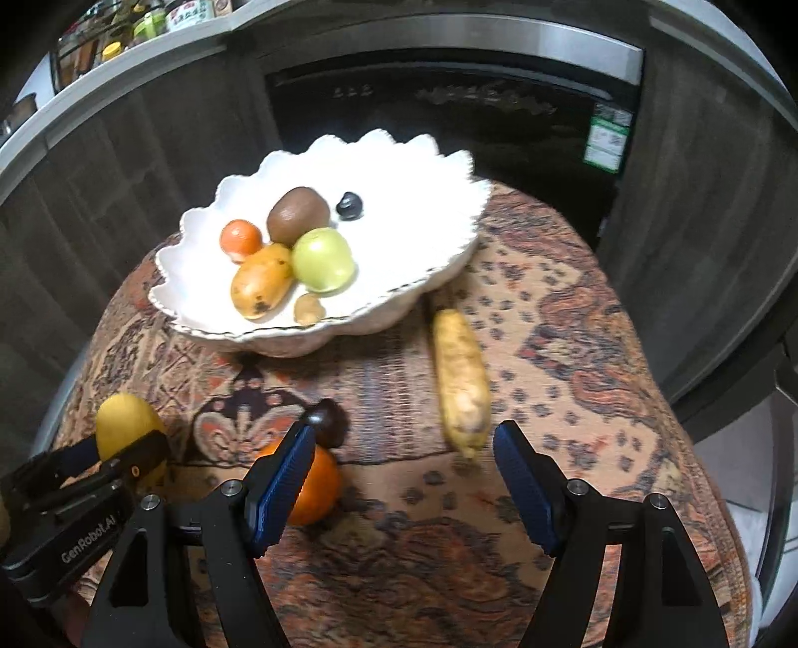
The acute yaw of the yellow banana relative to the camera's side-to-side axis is 87°.
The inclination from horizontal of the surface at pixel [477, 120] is 90°.
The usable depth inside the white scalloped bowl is 62 mm.
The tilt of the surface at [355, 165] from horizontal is 46°.
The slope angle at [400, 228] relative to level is 13°.
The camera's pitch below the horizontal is 52°.
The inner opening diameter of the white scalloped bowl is 274 mm.
